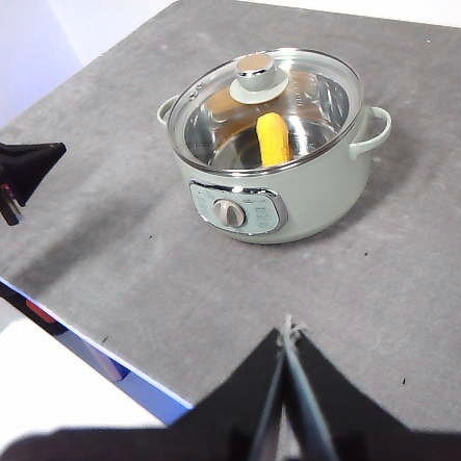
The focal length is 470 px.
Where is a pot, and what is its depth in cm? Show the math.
Pixel: (257, 202)
Endpoints: (189, 188), (361, 102)
Size in pixels = √((361 − 189)² + (188 − 102)²) = 192 px
Physical size ≈ 21.8 cm
Depth = focal length × physical size / size in pixels = 470 × 21.8 / 192 = 53.4 cm
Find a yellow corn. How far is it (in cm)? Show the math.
Pixel: (272, 127)
Endpoints: (259, 141), (287, 136)
Size in pixels = √((287 − 259)² + (141 − 136)²) = 28 px
Physical size ≈ 3.8 cm
Depth = focal length × physical size / size in pixels = 470 × 3.8 / 28 = 63.8 cm
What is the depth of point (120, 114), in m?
0.848
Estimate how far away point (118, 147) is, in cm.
78.8
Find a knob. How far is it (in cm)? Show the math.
Pixel: (230, 213)
Endpoints: (216, 200), (241, 225)
Size in pixels = √((241 − 216)² + (225 − 200)²) = 35 px
Physical size ≈ 3.9 cm
Depth = focal length × physical size / size in pixels = 470 × 3.9 / 35 = 52.4 cm
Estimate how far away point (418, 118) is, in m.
0.700
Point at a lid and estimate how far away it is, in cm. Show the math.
Pixel: (308, 87)
Endpoints: (171, 138), (360, 85)
Size in pixels = √((360 − 171)² + (138 − 85)²) = 196 px
Physical size ≈ 22.9 cm
Depth = focal length × physical size / size in pixels = 470 × 22.9 / 196 = 54.9 cm
